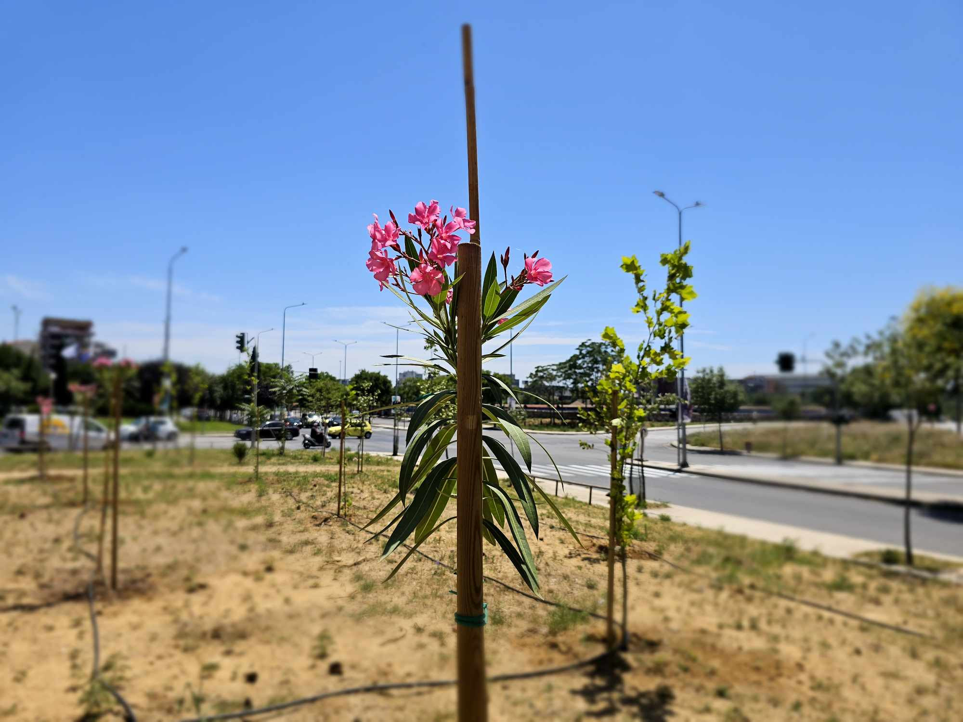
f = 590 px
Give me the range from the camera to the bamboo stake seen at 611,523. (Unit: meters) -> around 4.251 meters
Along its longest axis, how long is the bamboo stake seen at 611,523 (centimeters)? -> around 190.0 centimeters
